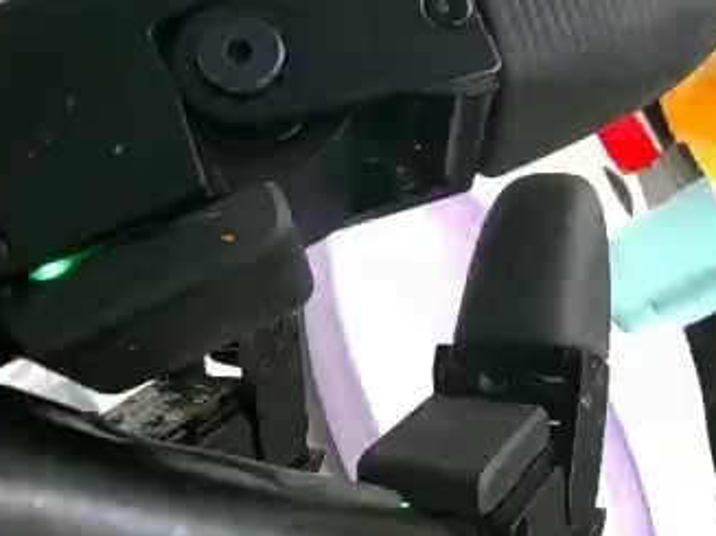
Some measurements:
does the surface at x=165, y=154 exceed 4 cm in distance from the camera
Reply YES or NO. YES.
the depth at the surface at x=119, y=51? It's 7.5 cm away.
What's the spatial distance between the surface at x=158, y=123 and the surface at x=119, y=51? 0.7 cm
How far does the surface at x=71, y=44 lie from the point of view of this shot? It's about 7.5 cm away.
Give me the direct distance from the surface at x=165, y=154 to the surface at x=145, y=117. The distance is about 0.4 cm.
What depth does the camera see the surface at x=158, y=123 at? I'd say 7.2 cm.
Depth reading at the surface at x=145, y=117? Its depth is about 7.3 cm.
is the surface at x=193, y=86 closer than 10 cm to the camera
Reply YES or NO. YES.
